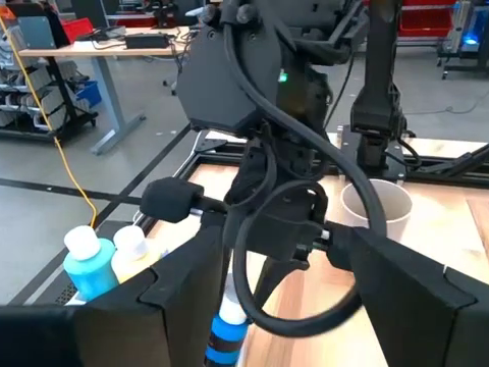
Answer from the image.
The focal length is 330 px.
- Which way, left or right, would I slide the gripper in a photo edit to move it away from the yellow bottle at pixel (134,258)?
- right
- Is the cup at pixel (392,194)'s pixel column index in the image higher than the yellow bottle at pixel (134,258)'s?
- yes
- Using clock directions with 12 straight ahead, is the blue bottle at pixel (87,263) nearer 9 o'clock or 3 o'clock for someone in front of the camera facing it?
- 3 o'clock
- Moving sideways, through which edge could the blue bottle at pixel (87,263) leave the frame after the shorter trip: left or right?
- left
